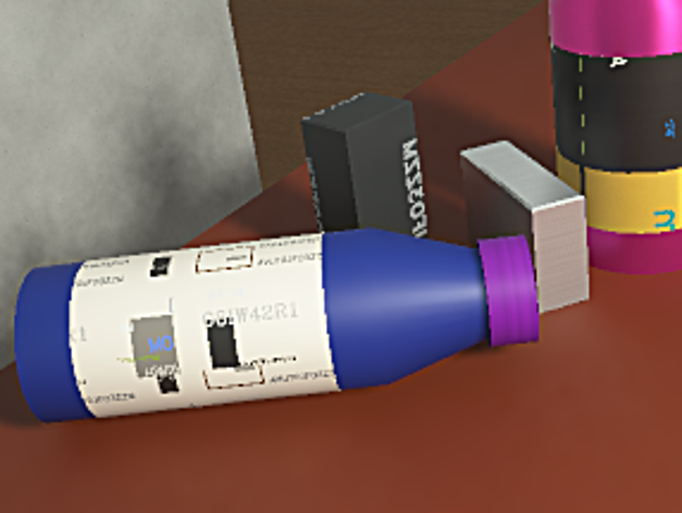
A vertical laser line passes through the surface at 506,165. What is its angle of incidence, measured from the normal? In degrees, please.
1
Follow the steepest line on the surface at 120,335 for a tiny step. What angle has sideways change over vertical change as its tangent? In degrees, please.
31
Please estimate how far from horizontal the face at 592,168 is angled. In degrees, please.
90
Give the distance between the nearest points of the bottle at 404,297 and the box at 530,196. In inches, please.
0.3
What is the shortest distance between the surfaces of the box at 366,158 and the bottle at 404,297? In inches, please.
1.1
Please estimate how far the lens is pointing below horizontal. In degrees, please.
28
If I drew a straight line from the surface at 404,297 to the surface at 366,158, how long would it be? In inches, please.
2.8
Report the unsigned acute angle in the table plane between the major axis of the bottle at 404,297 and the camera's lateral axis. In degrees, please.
1
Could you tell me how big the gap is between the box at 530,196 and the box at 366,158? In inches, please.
0.6
